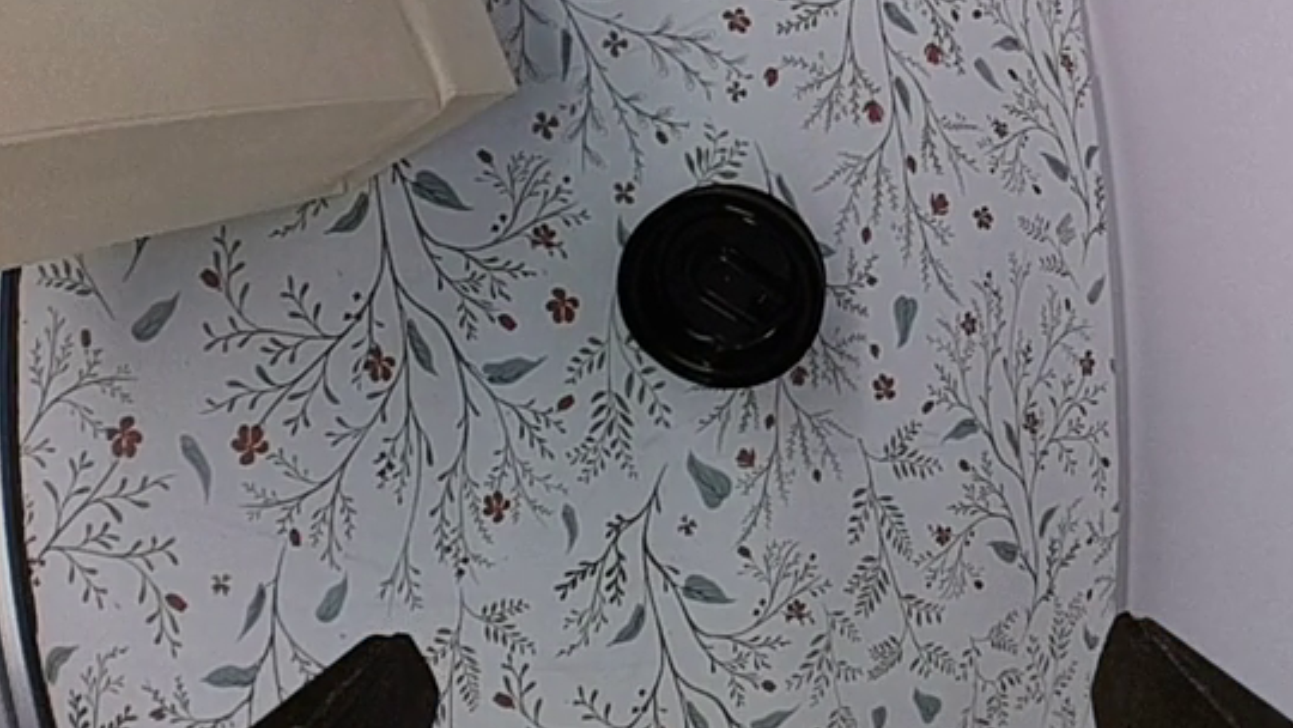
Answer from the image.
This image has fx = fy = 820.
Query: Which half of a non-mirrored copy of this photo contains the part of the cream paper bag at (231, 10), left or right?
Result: Left.
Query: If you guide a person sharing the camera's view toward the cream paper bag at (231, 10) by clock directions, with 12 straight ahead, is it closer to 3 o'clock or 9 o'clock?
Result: 9 o'clock.
